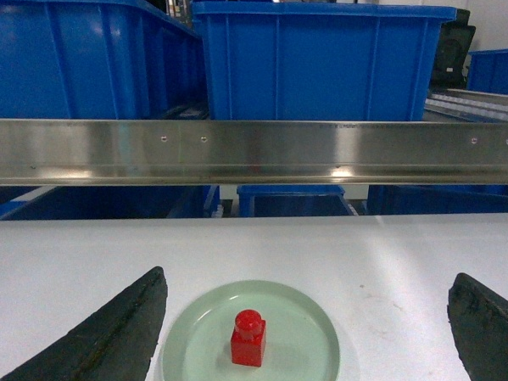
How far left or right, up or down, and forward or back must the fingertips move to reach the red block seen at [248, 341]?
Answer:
4.1 cm left, 21.0 cm down and 13.8 cm forward to get there.
